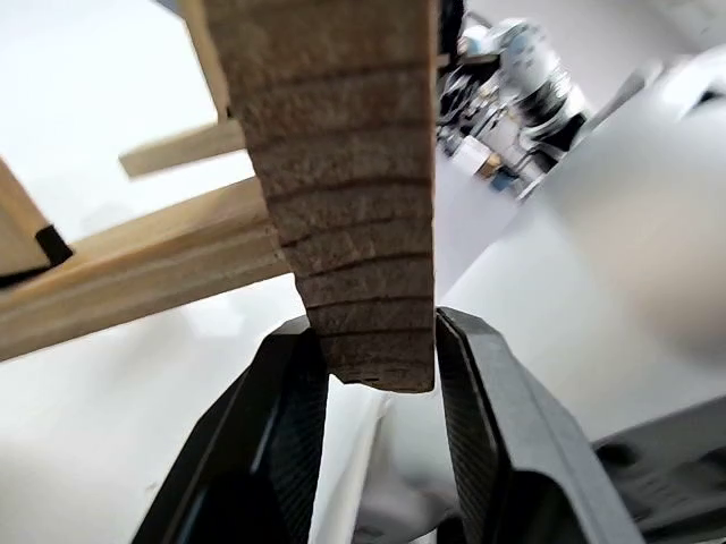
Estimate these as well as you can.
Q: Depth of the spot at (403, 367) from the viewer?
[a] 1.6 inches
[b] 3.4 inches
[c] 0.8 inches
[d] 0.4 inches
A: [b] 3.4 inches
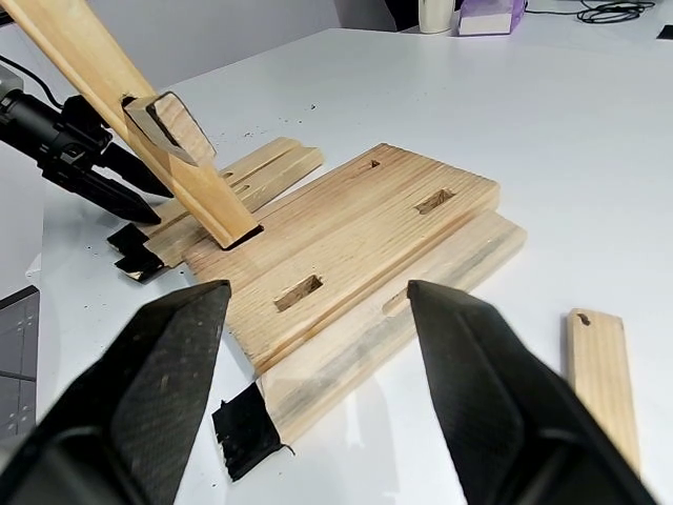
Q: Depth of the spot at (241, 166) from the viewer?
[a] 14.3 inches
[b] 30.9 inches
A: [a] 14.3 inches
